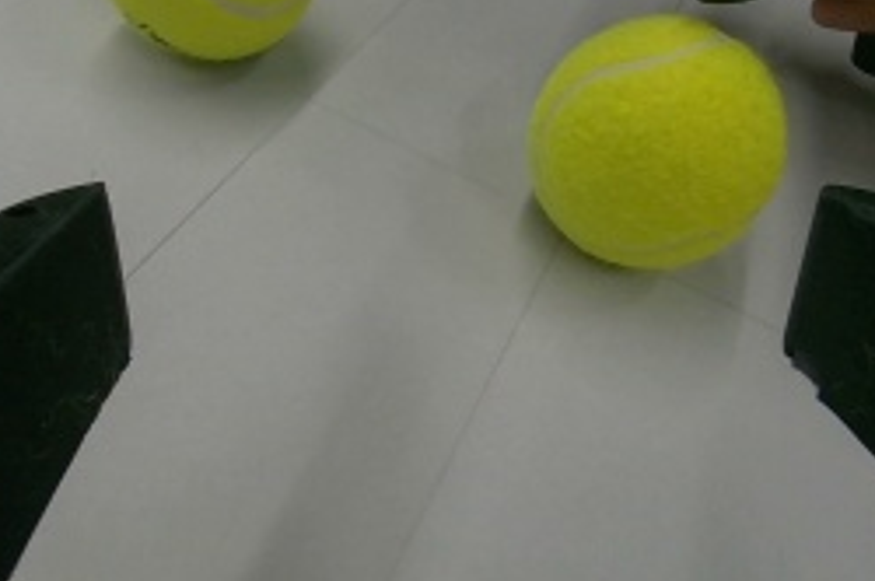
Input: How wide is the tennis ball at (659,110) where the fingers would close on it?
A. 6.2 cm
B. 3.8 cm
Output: A.
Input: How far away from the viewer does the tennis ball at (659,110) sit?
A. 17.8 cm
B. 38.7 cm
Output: A.
